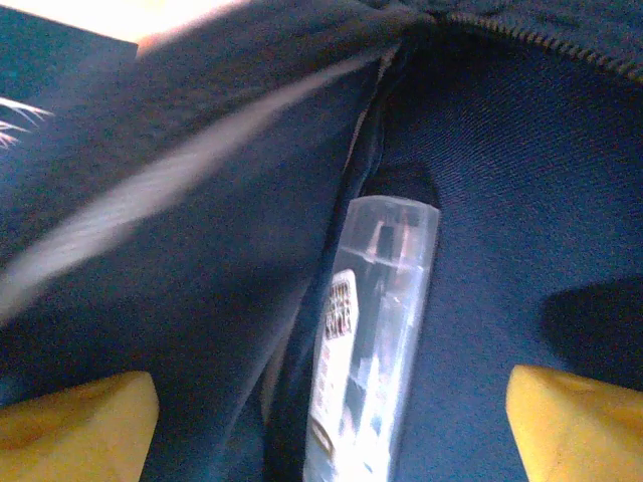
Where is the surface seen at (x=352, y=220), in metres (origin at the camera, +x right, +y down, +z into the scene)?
(0.012, -0.010, 0.152)

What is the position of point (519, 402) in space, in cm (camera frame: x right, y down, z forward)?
(4.4, 3.5, 8.7)

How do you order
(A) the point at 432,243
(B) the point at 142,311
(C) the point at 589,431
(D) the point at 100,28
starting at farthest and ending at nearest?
1. (D) the point at 100,28
2. (A) the point at 432,243
3. (B) the point at 142,311
4. (C) the point at 589,431

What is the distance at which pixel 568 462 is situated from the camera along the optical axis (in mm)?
71

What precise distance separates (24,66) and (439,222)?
0.393 m

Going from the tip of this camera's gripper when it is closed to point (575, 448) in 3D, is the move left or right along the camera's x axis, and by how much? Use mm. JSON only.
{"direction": "right", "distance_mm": 42}

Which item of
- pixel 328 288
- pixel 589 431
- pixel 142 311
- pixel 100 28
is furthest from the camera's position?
pixel 100 28

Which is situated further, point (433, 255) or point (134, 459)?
point (433, 255)

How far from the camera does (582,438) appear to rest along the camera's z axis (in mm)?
67

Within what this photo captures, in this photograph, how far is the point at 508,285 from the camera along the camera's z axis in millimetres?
115

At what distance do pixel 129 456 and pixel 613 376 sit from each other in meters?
0.116

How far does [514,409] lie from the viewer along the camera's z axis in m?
0.090

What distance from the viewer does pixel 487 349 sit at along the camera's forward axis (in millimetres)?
119

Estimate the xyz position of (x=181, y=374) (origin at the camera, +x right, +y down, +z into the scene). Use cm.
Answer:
(-4.0, 3.6, 11.2)

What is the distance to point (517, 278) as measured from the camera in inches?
4.47

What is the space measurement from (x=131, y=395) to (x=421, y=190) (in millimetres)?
104

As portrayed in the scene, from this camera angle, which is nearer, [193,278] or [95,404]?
[95,404]

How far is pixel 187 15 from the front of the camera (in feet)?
1.120

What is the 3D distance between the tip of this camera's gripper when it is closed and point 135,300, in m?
0.053

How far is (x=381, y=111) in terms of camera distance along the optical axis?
145 mm

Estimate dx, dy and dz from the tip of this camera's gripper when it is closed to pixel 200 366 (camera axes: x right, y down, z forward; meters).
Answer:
(-0.037, 0.001, 0.023)

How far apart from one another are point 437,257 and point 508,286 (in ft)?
0.079

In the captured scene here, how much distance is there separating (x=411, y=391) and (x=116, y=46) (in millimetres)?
377

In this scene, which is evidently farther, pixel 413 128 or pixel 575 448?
pixel 413 128

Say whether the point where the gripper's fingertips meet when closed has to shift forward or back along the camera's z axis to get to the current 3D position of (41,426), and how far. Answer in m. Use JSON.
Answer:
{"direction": "back", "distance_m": 0.024}

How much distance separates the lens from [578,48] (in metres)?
0.093

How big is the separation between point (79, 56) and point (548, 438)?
16.79 inches
